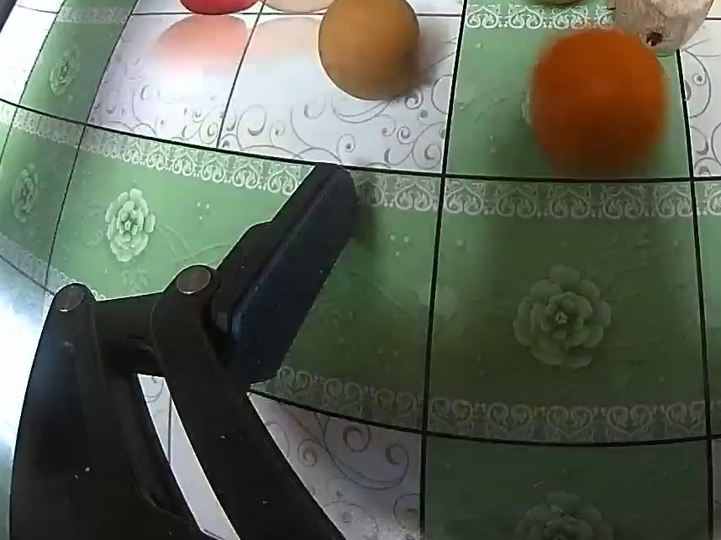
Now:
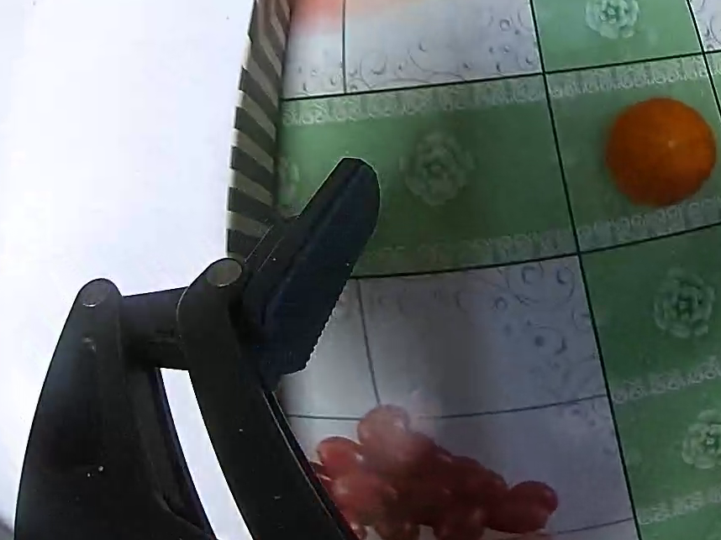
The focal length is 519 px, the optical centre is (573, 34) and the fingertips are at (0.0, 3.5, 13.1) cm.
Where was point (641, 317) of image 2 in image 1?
[492, 539]
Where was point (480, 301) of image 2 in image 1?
[288, 442]
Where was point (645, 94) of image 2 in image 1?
[584, 232]
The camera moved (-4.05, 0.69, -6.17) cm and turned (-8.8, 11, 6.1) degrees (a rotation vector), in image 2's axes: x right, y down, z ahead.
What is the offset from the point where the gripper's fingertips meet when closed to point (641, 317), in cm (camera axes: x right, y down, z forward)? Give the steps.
In image 1: (492, 539)
Lens distortion: noticeable, but triangulation still works here
Corrected for the turn = (492, 539) rotated by (8.8, -11, -6.1) degrees = (449, 427)
Disparity in x = 449 - 641 = -192 px
Pixels from centre = 449 - 573 = -124 px
Depth = (focal length * move right - pixels from centre * move ahead) / disparity = (519 * (-4.05) - (-124) * (-6.17)) / (-192) = (-2101.95 - 765.08) / (-192) = -2867.03 / (-192) = 14.9 cm
Right of the camera: about 2.2 cm
Down from the camera: about 9.1 cm
Offset = (right, down, depth) - fingertips = (2.2, 9.1, 14.9) - (0.0, 3.5, 13.1) = (2.2, 5.6, 1.8) cm
Between the fingers? no
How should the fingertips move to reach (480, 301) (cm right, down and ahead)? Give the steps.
In image 1: (288, 442)
Lens distortion: too large to triangulate
Depth by eye: about 13.8 cm
Right of the camera: about -2.8 cm
Down from the camera: about 7.9 cm
Offset = (right, down, depth) - fingertips = (-2.8, 7.9, 13.8) - (0.0, 3.5, 13.1) = (-2.8, 4.4, 0.7) cm
Between the fingers? no
